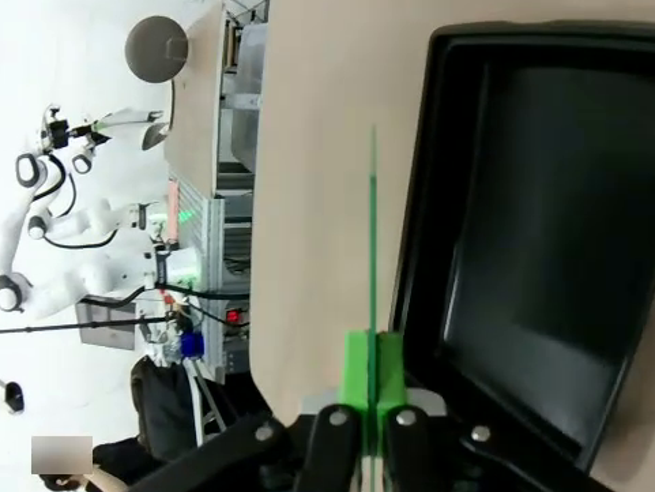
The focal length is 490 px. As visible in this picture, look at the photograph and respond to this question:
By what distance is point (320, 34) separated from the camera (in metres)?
0.399

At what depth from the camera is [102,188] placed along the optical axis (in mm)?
2330

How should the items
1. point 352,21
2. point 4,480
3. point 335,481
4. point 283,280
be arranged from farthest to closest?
1. point 4,480
2. point 283,280
3. point 352,21
4. point 335,481

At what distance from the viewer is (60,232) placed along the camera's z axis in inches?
82.83

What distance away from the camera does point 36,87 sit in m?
2.250

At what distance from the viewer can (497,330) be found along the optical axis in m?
0.233

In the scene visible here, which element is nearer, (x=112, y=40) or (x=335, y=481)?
(x=335, y=481)

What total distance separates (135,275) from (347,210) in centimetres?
127.7

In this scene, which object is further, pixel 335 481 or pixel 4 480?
pixel 4 480

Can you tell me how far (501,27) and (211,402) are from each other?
2066mm

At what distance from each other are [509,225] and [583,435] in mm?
105

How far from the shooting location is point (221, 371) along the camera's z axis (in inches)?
64.96

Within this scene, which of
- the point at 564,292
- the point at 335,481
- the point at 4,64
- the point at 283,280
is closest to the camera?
the point at 335,481

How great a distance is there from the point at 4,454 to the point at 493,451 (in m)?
3.314

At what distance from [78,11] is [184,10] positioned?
64.7 centimetres

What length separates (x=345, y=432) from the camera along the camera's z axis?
11.1 centimetres

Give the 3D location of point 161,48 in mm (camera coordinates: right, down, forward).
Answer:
(-603, -694, 1573)

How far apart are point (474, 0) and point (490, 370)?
0.650 ft

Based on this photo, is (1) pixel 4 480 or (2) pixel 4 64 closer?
(2) pixel 4 64

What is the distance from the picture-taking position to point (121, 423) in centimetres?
275.6

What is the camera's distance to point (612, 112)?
16.6 cm

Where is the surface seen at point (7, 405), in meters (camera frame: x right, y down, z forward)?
(-1.482, 0.737, 1.825)

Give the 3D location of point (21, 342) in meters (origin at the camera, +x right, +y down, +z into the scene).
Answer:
(-1.777, 0.566, 2.399)
